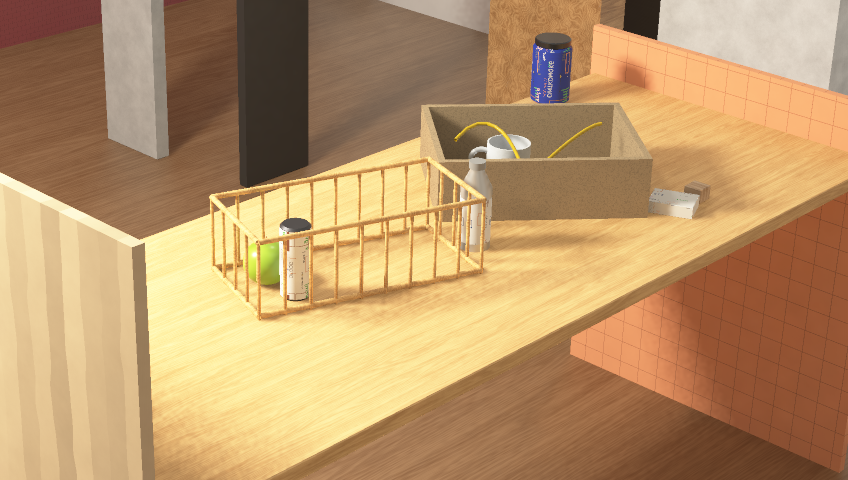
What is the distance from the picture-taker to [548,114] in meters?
3.47

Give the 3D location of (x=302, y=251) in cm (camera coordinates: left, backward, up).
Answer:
(20.1, -287.7, -1.9)

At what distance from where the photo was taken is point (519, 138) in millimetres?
3390

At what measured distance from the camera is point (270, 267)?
115.25 inches

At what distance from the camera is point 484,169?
10.058 ft

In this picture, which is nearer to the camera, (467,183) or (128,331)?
(128,331)

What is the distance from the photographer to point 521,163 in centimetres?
319.6

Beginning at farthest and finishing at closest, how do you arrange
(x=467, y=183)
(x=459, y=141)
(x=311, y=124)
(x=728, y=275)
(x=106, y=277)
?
(x=311, y=124) > (x=728, y=275) > (x=459, y=141) > (x=467, y=183) > (x=106, y=277)

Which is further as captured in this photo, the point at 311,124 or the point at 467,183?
the point at 311,124

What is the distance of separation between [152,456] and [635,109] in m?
1.86

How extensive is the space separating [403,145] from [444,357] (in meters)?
0.90

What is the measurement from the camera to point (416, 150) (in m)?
3.55

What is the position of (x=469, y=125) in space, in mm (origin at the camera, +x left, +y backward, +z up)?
(-91, -3463, 229)

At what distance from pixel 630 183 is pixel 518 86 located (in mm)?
2001

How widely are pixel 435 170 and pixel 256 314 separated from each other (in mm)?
547

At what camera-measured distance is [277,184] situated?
3002 millimetres

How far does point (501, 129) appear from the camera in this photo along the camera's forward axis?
3355 millimetres

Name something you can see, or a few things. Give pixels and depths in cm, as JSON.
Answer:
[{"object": "block", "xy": [698, 190], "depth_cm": 332.8}, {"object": "can", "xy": [295, 259], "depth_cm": 287.9}]
